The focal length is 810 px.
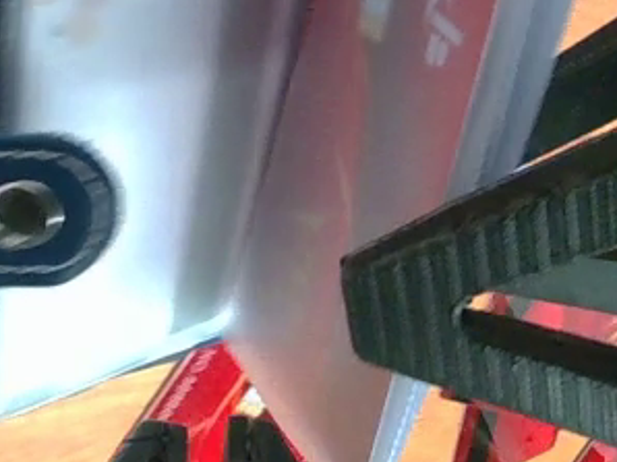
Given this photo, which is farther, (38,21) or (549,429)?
(549,429)

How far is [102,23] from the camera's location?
122 mm

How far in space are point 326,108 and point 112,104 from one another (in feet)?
0.12

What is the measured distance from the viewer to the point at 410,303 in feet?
0.36

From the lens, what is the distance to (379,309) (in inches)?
4.34

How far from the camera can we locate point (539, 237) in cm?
10.0

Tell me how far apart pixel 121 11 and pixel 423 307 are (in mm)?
64

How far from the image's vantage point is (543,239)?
0.10m

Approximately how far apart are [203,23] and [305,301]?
0.05m

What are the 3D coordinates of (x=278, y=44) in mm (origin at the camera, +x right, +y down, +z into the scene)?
(-6, -34, 146)

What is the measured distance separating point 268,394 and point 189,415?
0.03 meters

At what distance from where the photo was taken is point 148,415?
174 millimetres

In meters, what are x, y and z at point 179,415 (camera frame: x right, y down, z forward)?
(-0.029, 0.041, 0.180)

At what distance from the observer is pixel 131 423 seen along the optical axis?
173mm

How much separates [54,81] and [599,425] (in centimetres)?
8.9

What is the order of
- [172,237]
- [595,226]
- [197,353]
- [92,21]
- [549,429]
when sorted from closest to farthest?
1. [595,226]
2. [92,21]
3. [172,237]
4. [197,353]
5. [549,429]

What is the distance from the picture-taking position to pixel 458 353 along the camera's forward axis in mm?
109

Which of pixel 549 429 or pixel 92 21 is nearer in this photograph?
pixel 92 21

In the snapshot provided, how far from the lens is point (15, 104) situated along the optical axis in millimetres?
119

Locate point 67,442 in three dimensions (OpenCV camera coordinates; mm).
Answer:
(-49, 43, 164)

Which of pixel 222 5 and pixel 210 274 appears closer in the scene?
pixel 222 5

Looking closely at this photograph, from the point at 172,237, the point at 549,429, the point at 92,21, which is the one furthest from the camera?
the point at 549,429
